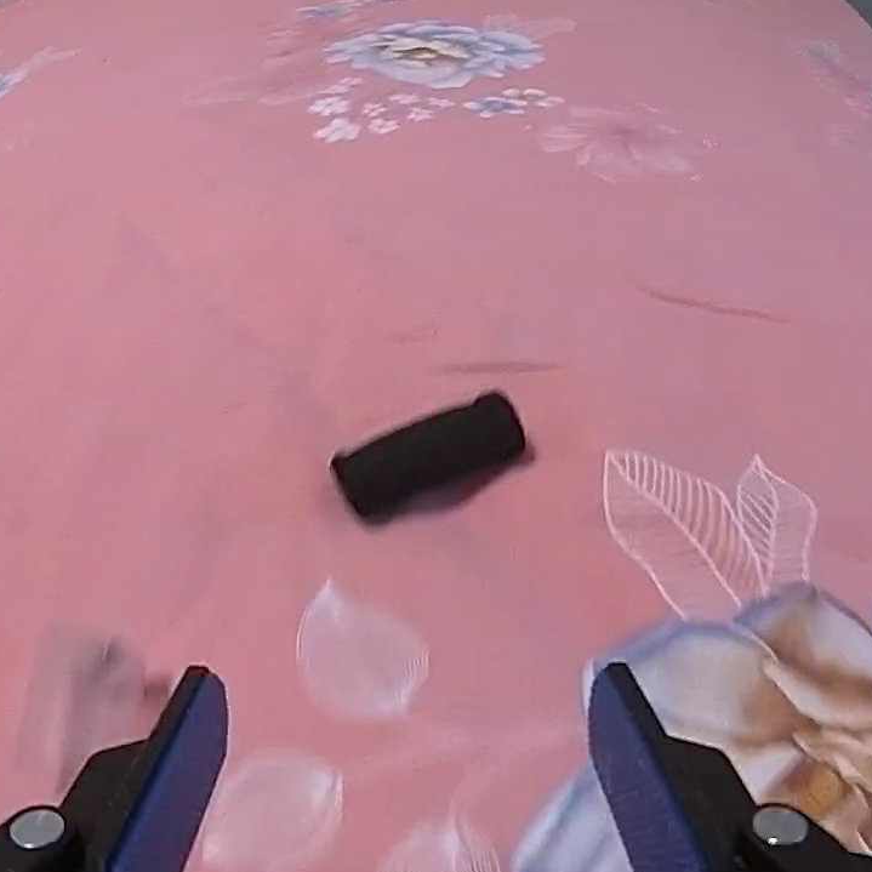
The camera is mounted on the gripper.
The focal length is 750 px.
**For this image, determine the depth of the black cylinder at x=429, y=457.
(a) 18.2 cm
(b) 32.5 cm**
b

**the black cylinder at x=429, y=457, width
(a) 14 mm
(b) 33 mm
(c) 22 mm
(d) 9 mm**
b

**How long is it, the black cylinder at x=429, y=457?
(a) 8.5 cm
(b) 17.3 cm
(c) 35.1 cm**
a

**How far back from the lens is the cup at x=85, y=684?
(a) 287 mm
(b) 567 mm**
a

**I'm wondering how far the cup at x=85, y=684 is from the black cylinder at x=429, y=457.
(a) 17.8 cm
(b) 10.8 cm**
a

